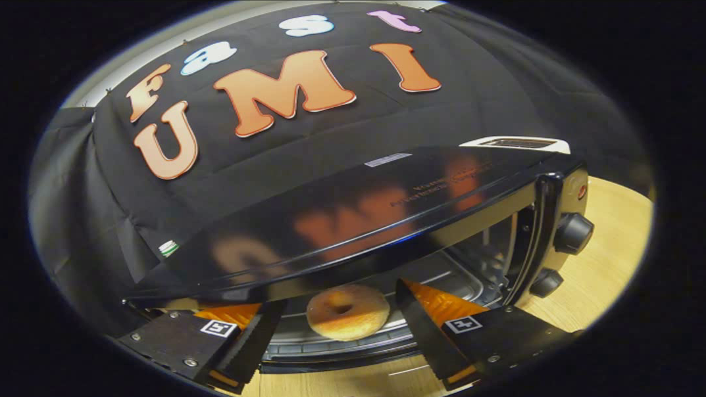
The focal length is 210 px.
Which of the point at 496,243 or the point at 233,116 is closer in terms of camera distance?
the point at 496,243

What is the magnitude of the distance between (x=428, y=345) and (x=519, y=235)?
0.278 feet

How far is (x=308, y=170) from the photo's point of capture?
64.1 centimetres

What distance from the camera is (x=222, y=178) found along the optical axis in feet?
1.998

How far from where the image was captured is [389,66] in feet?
1.920

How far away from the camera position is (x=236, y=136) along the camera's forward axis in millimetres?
575

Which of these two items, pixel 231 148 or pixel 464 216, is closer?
pixel 464 216

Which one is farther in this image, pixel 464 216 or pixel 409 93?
pixel 409 93

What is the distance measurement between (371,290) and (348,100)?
61.8 cm

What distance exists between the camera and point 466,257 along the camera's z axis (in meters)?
0.159

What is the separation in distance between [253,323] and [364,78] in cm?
74.3

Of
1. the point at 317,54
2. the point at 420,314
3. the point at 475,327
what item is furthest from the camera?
the point at 317,54

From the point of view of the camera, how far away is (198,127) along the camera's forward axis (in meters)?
0.537

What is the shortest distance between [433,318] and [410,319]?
0.027 meters

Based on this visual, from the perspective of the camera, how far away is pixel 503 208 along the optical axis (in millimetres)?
73

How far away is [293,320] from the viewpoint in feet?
0.537

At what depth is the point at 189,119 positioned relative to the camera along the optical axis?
52.1cm

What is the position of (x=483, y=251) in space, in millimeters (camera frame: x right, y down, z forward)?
(99, 44, 133)

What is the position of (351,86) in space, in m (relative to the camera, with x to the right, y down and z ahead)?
(0.000, -0.416, 0.592)

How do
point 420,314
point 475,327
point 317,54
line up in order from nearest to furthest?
point 475,327, point 420,314, point 317,54

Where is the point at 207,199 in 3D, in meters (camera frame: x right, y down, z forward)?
(-0.508, -0.001, 0.616)

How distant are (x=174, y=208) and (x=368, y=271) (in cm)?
87.4

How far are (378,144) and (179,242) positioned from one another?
2.887 ft
